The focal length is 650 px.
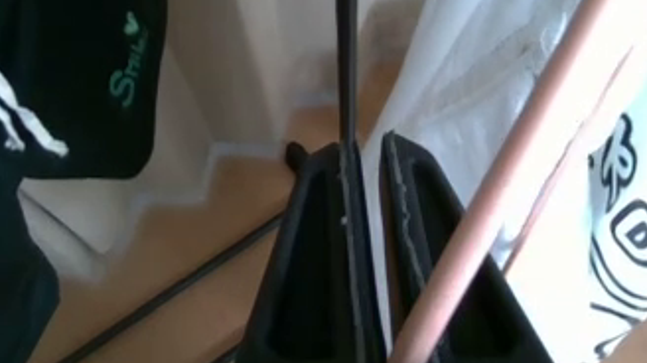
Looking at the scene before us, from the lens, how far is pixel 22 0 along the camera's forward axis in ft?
1.467

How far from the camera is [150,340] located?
1195 millimetres

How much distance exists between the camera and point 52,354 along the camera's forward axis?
1.187 m

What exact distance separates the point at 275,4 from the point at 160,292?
59.4 cm

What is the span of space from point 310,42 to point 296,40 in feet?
0.103

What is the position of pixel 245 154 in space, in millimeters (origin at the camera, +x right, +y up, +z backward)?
(-163, 55, -1338)

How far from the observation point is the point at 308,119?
1352mm

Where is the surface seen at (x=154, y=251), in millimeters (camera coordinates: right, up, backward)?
(-335, -140, -1267)

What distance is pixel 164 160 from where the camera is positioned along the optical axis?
1180mm

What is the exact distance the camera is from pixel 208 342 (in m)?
1.186

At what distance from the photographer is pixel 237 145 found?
51.36 inches

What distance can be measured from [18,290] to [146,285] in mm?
749

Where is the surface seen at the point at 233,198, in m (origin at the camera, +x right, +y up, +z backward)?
(-0.184, -0.035, -1.314)

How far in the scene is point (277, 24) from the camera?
1023mm

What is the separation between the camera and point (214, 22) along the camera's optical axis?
967 mm
